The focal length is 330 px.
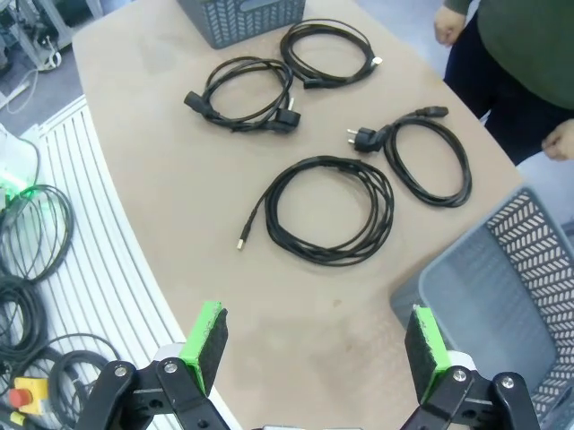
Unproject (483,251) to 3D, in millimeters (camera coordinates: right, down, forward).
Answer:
(286, 45, 425)

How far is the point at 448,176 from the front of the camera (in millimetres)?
467

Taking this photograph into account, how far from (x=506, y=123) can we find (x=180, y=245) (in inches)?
30.67

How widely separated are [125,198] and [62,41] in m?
2.00

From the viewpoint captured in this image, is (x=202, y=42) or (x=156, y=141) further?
(x=202, y=42)

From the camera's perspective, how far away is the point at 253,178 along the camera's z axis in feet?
1.50

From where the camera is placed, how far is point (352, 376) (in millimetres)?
371

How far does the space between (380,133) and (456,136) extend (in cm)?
14.2

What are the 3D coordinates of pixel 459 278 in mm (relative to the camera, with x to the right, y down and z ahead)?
(236, 80, 411)

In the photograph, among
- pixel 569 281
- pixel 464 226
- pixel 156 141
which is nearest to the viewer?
pixel 569 281

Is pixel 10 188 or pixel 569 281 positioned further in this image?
pixel 10 188

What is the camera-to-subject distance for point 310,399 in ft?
1.18

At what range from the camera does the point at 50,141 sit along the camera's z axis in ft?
2.09

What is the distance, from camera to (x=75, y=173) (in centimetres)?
60.8

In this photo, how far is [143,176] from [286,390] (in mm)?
360

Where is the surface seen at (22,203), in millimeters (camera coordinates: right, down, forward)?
(-620, -40, 573)

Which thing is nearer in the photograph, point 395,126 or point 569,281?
point 569,281

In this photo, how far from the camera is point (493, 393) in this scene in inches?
2.82

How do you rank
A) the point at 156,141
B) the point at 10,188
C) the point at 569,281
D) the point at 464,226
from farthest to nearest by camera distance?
the point at 10,188
the point at 156,141
the point at 464,226
the point at 569,281

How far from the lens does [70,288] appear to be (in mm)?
524

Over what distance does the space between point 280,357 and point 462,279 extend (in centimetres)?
27.0

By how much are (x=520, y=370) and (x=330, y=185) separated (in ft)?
1.33

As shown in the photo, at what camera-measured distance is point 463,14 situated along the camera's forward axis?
54.4 centimetres
